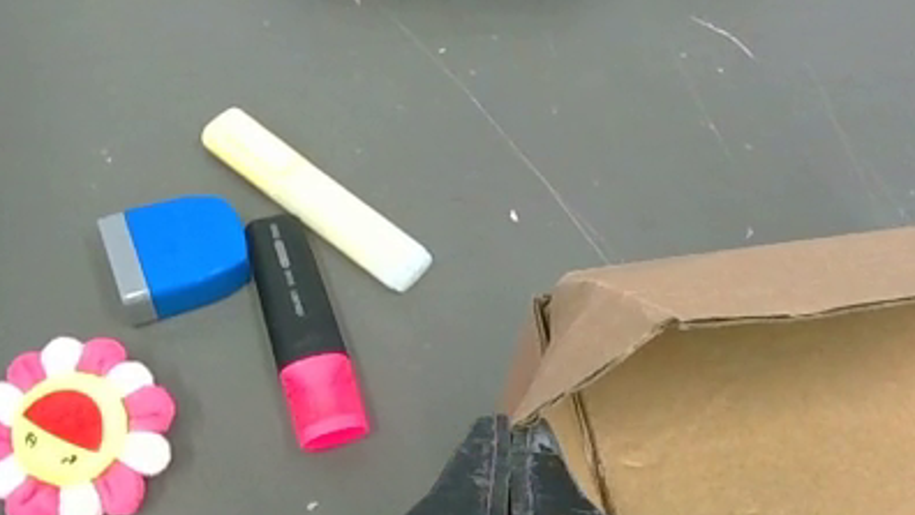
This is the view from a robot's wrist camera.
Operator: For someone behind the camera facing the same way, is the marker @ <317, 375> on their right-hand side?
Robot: no
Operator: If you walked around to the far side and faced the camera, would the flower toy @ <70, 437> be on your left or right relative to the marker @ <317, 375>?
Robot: right
